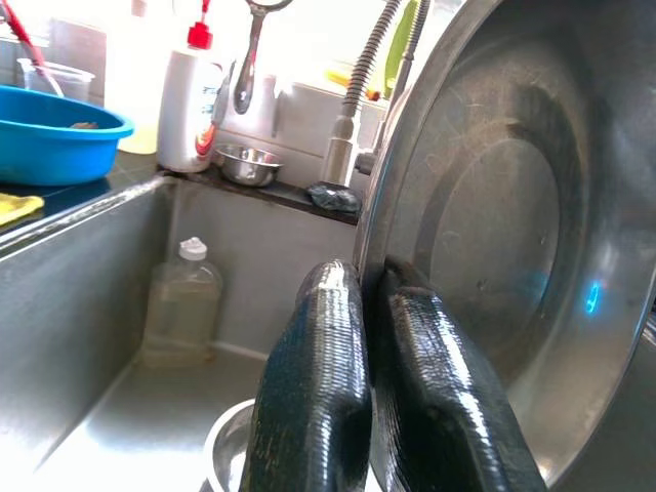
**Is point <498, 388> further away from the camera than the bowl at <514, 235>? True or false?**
False

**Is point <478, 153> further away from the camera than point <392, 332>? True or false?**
True

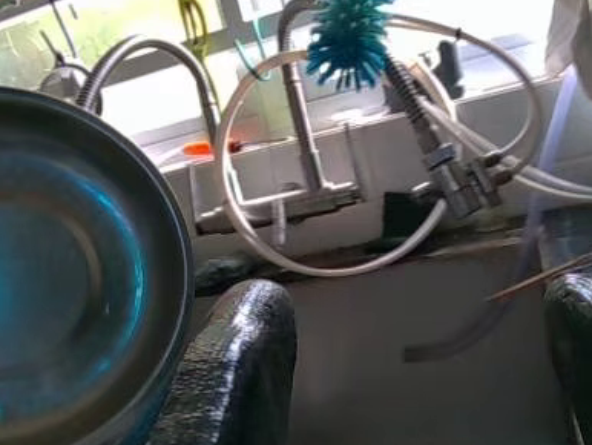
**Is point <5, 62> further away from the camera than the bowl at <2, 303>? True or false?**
True

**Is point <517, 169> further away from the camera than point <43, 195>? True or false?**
True

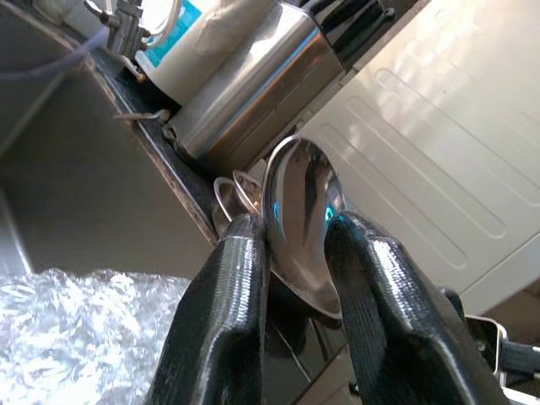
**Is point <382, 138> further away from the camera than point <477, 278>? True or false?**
True

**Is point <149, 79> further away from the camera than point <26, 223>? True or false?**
True

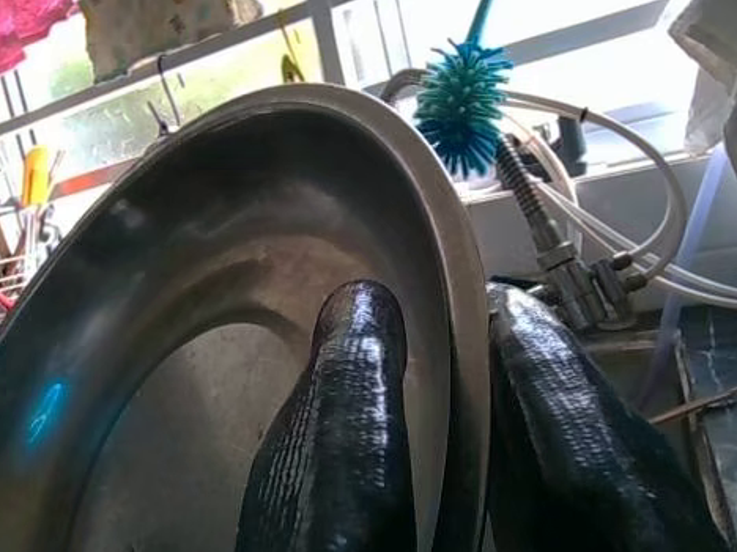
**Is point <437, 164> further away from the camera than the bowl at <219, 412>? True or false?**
False

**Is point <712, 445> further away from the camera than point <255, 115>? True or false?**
True

